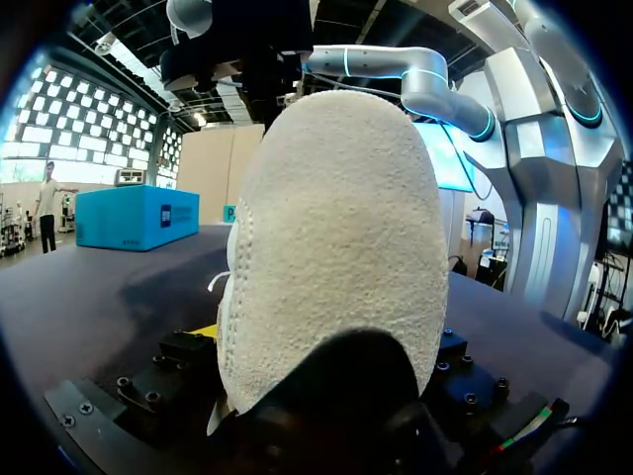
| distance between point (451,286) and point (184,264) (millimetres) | 440 |
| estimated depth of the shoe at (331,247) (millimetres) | 48 |
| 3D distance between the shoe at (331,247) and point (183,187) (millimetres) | 2904 |
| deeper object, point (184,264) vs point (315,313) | point (184,264) |
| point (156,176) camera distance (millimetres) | 4493 |
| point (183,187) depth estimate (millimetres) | 2276 |
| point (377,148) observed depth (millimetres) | 52 |
